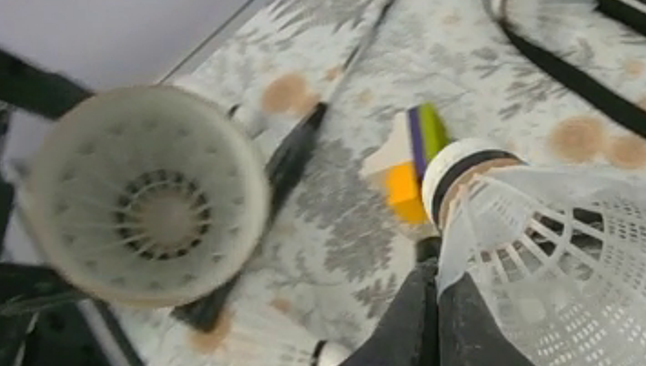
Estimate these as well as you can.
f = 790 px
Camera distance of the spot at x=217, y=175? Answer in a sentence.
The spot at x=217, y=175 lies at roughly 251 millimeters from the camera.
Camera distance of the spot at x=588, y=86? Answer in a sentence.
The spot at x=588, y=86 lies at roughly 543 millimeters from the camera.
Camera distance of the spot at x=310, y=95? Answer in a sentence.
The spot at x=310, y=95 lies at roughly 695 millimeters from the camera.
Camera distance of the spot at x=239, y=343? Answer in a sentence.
The spot at x=239, y=343 lies at roughly 587 millimeters from the camera.
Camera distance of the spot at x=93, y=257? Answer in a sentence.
The spot at x=93, y=257 lies at roughly 244 millimeters from the camera.
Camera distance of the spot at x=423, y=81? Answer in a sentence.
The spot at x=423, y=81 lies at roughly 638 millimeters from the camera.
